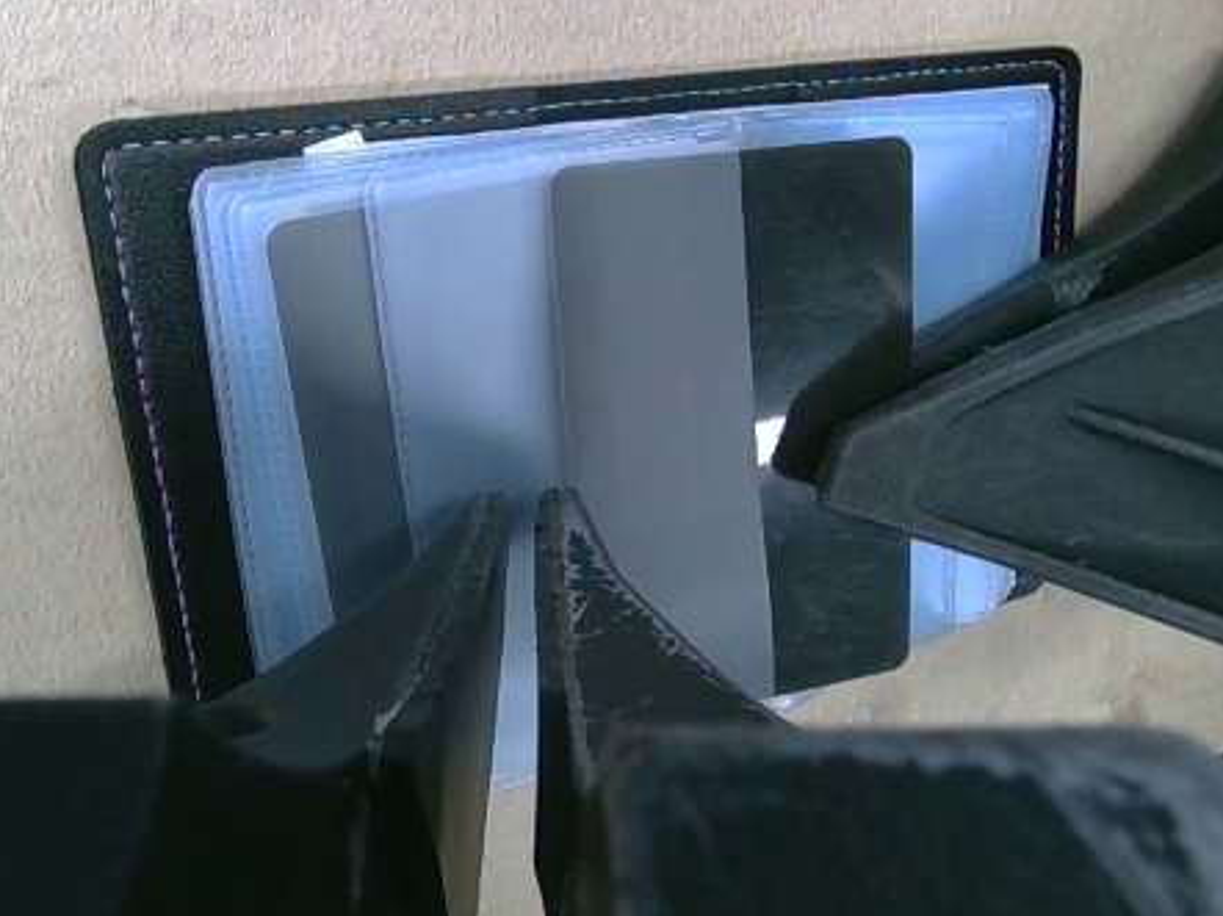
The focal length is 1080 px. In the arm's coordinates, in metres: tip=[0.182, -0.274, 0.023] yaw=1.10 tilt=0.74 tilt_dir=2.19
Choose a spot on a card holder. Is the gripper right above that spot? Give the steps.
Card holder: at (136, 170)
Spot straight below the gripper: (488, 485)
Gap right in the image ≈ -0.045 m
Gap up in the image ≈ 0.047 m
Image right, in the arm's axes = (cos(yaw), sin(yaw)) = (cos(1.10), sin(1.10)) = (0.454, 0.891)
Image up, in the arm's axes = (-sin(yaw), cos(yaw)) = (-0.891, 0.454)
Move = gap right × image right + gap up × image up = -0.045 × (0.454, 0.891) + 0.047 × (-0.891, 0.454) = (-0.062, -0.019) m
New position = tip + move = (0.182, -0.274) + (-0.062, -0.019) = (0.120, -0.293) m
Distance to move = √((-0.062)² + (-0.019)²) = 0.065 m
Lined up (within 0.02 m)? 0.065 ≥ 0.02, so no
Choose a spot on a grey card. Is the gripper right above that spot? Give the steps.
Grey card: at (648, 233)
Spot straight below the gripper: (488, 485)
Gap right in the image ≈ 0.019 m
Gap up in the image ≈ 0.037 m
Image right, in the arm's axes = (cos(yaw), sin(yaw)) = (cos(1.10), sin(1.10)) = (0.454, 0.891)
Image up, in the arm's axes = (-sin(yaw), cos(yaw)) = (-0.891, 0.454)
Move = gap right × image right + gap up × image up = 0.019 × (0.454, 0.891) + 0.037 × (-0.891, 0.454) = (-0.024, 0.034) m
New position = tip + move = (0.182, -0.274) + (-0.024, 0.034) = (0.158, -0.240) m
Distance to move = √((-0.024)² + 0.034²) = 0.042 m
Lined up (within 0.02 m)? 0.042 ≥ 0.02, so no
